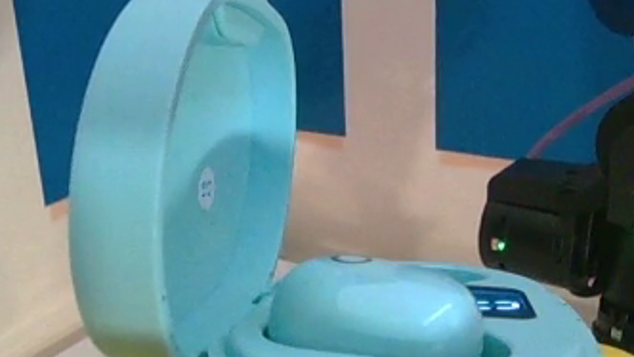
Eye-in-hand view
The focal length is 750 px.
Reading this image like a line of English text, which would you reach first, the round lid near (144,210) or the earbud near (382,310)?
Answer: the round lid
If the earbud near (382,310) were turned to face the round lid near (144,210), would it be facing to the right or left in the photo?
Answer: left
